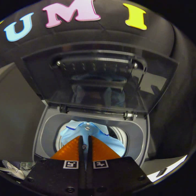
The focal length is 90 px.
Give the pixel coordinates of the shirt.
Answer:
(84,129)

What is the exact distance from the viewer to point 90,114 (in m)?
0.315

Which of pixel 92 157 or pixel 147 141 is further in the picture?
pixel 147 141

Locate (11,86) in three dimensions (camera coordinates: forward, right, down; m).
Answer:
(0.170, -0.251, -0.045)

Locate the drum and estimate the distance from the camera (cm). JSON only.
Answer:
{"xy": [121, 134], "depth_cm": 31.4}

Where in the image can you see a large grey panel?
(2, 114)

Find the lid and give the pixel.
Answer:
(98,78)

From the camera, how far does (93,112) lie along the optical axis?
31.6 cm

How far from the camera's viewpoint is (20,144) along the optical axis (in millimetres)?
172

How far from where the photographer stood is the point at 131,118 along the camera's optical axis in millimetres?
291

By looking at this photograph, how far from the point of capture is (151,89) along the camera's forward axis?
202mm

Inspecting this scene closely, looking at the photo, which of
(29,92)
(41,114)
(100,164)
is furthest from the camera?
(41,114)

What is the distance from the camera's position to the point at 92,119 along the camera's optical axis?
30.9 cm

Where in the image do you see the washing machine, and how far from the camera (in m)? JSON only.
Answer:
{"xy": [37, 141], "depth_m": 0.236}

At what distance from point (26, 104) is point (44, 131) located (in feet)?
0.436

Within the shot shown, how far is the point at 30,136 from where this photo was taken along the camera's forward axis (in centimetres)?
23.1

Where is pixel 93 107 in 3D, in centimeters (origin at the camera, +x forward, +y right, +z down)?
(29.8, -1.4, 3.8)

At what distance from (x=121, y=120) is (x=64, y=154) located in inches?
9.68

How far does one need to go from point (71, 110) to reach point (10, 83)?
9.83 inches

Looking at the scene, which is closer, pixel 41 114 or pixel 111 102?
pixel 111 102

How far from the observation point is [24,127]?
216 mm

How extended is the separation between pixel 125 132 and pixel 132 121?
0.235ft
